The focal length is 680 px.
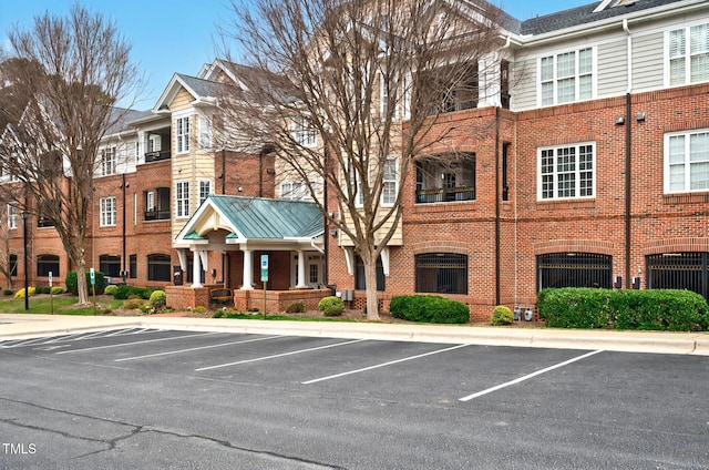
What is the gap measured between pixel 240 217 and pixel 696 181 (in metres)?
16.5

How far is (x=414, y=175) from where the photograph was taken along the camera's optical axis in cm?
2447

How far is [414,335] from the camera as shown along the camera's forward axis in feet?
57.2

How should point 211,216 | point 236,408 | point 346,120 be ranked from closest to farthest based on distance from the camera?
point 236,408
point 346,120
point 211,216

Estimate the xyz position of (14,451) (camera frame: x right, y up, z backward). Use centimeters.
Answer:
(-382, -244, -763)

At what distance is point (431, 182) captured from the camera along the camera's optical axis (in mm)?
24531

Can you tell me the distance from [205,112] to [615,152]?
1888 centimetres

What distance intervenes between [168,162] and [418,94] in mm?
17864

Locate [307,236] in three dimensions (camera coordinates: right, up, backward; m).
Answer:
(-1.93, -0.07, -27.80)

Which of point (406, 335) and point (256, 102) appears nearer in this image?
point (406, 335)

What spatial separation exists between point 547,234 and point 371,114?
6.96 m

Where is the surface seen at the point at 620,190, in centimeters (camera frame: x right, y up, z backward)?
(814, 137, -2075)

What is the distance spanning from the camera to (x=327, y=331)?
18.8 meters

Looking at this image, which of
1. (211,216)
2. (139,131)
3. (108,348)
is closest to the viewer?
(108,348)

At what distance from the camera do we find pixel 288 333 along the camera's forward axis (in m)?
19.5

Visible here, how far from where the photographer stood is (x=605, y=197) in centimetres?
2102

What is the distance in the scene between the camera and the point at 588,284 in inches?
843

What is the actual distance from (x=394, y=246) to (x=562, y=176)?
250 inches

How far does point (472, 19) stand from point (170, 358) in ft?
43.1

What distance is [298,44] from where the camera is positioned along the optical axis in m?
19.7

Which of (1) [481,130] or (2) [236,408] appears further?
(1) [481,130]

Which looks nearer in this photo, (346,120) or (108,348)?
(108,348)

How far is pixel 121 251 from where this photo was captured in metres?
38.6
